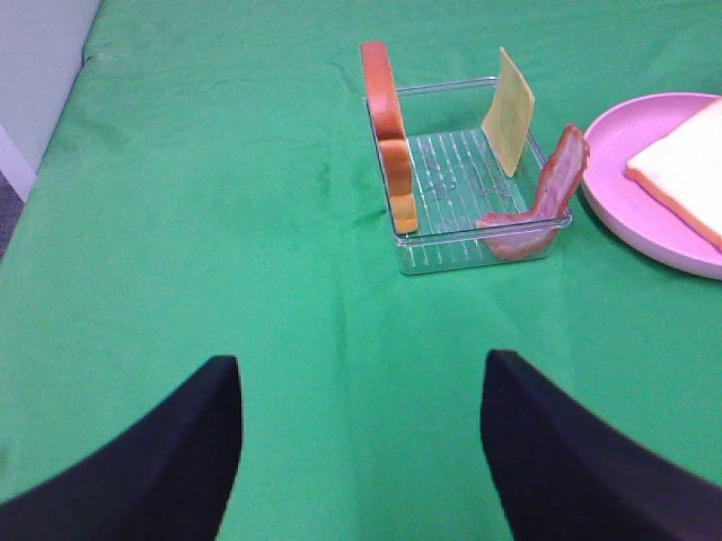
the depth at point x=382, y=386 (millimeters)? Just the number.
384
Estimate, in the real 3D scene, the distance from point x=16, y=286 to point x=710, y=247. In millimeters, please. Just the number.
556
How far does point x=661, y=523 lie from the point of view of this shot (millimeters)? Just the number.
60
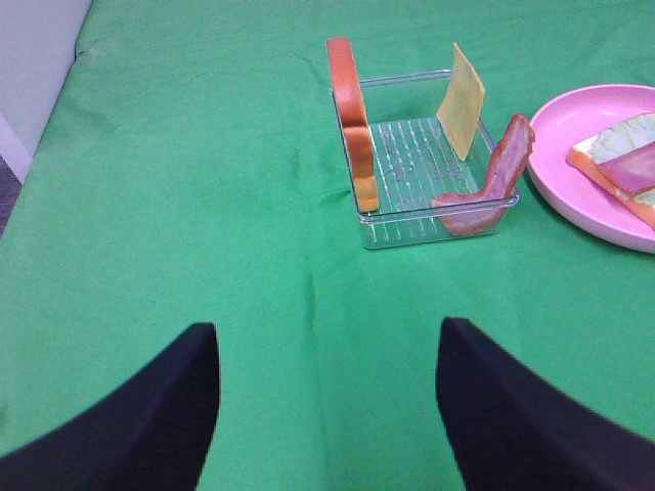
the depth at point x=632, y=101 (millimeters)? Just the number.
522
Estimate, in the real 3D scene, the distance from point x=438, y=289 to point x=557, y=311. In millimeters, please. Just the number.
90
How far does point x=295, y=20 lie from the point of view of this shot (millimeters)? Just the number.
718
